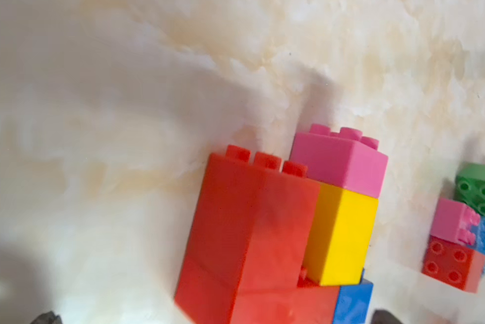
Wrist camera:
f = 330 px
[request] Suppose a gust pushed the red lego brick at x=453, y=264 rightward in the camera's view. Would that bring it nearer to the pink lego brick at x=345, y=163 side to side?
[reply] no
[request] If the only one of the red lego brick at x=453, y=264 and the yellow brick at x=345, y=212 left unmoved is the one nearest the lens, is the yellow brick at x=345, y=212 left unmoved?
[reply] yes
[request] Someone sees this photo directly on a screen. Which half, right or left, should they look at to find the pink lego brick at x=345, y=163?
[reply] right
[request] Suppose a hand passes sideways just in front of the lens, blocking the red lego brick at x=453, y=264 earlier than the yellow brick at x=345, y=212. From which side, left or right, did it enter?
[reply] right
[request] If a point cloud filter discards everything beyond a cutoff distance, which of the yellow brick at x=345, y=212 or the red lego brick at x=453, y=264 could survive while the other is cut?
[reply] the yellow brick
